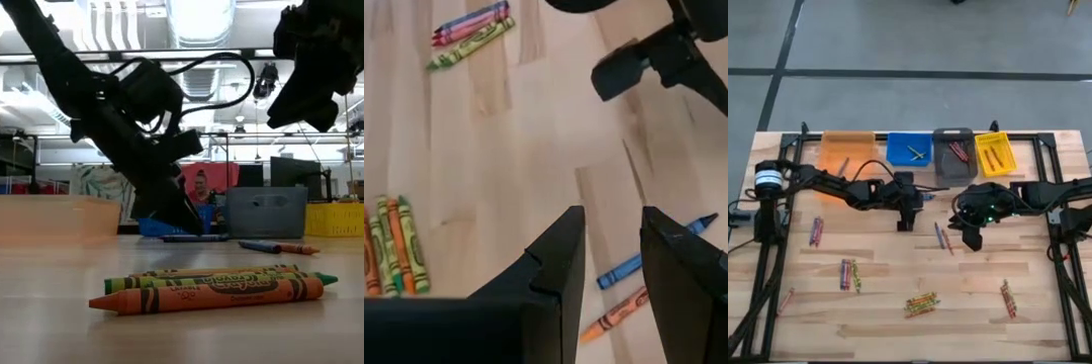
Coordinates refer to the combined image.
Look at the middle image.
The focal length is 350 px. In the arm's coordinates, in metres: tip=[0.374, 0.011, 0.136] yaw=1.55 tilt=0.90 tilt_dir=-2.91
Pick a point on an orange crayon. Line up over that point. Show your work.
Orange crayon: pixel (615, 315)
Going straight down, the gripper lands at: (668, 294)
Error right in the picture ≈ -0.034 m
Error up in the picture ≈ -0.013 m
Picture right, in the arm's axes = (cos(yaw), sin(yaw)) = (cos(1.55), sin(1.55)) = (0.021, 1.000)
Picture up, in the arm's axes = (-sin(yaw), cos(yaw)) = (-1.000, 0.021)
Move = error right · picture right + error up · picture up = -0.034 · (0.021, 1.000) + (-0.013) · (-1.000, 0.021) = (0.012, -0.034) m
Goal = tip + move = (0.374, 0.011) + (0.012, -0.034) = (0.386, -0.023) m
Distance to move = √(0.012² + (-0.034)²) = 0.036 m
Lined up before the move (within 0.02 m)? 0.036 ≥ 0.02, so no
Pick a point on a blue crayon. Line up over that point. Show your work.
Blue crayon: pixel (621, 271)
Going straight down, the gripper lands at: (668, 294)
Error right in the picture ≈ -0.028 m
Error up in the picture ≈ 0.015 m
Picture right, in the arm's axes = (cos(yaw), sin(yaw)) = (cos(1.55), sin(1.55)) = (0.021, 1.000)
Picture up, in the arm's axes = (-sin(yaw), cos(yaw)) = (-1.000, 0.021)
Move = error right · picture right + error up · picture up = -0.028 · (0.021, 1.000) + 0.015 · (-1.000, 0.021) = (-0.016, -0.028) m
Goal = tip + move = (0.374, 0.011) + (-0.016, -0.028) = (0.358, -0.017) m
Distance to move = √((-0.016)² + (-0.028)²) = 0.032 m
Lined up before the move (within 0.02 m)? 0.032 ≥ 0.02, so no
